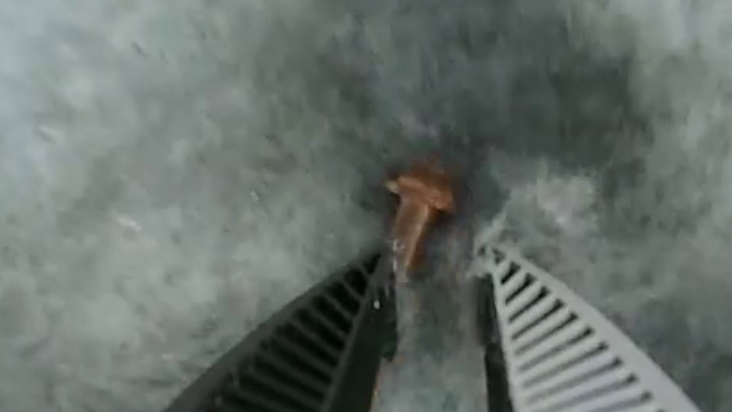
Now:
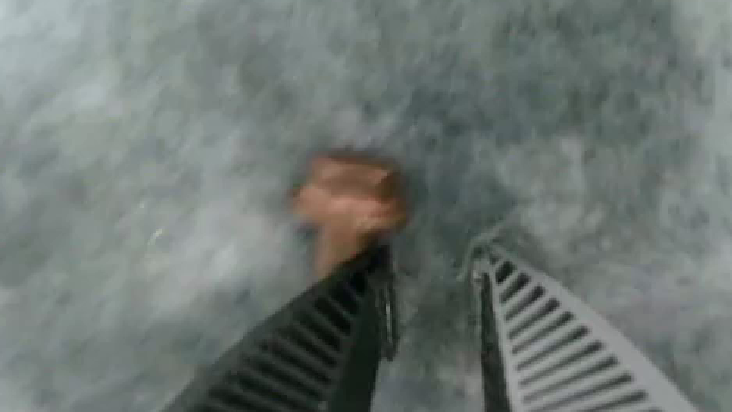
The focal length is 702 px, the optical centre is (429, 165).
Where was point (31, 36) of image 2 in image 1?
[193, 75]
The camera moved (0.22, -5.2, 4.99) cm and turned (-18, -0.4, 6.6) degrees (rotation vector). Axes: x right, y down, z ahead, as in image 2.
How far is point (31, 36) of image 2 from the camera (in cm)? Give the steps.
Match in image 1: (193, 75)
Lens distortion: small
Without the rotation = (193, 75) rotated by (18, 0.4, -6.6) degrees = (155, -134)
Parallax in y = -134 - 36 = -170 px
Pixels from centre = -134 - 165 = -299 px
Depth = (focal length * move down - pixels from centre * move ahead) / parallax = (702 * (-5.2) - (-299) * 4.99) / (-170) = (-3650.4 - (-1492.01)) / (-170) = -2158.39 / (-170) = 12.7 cm
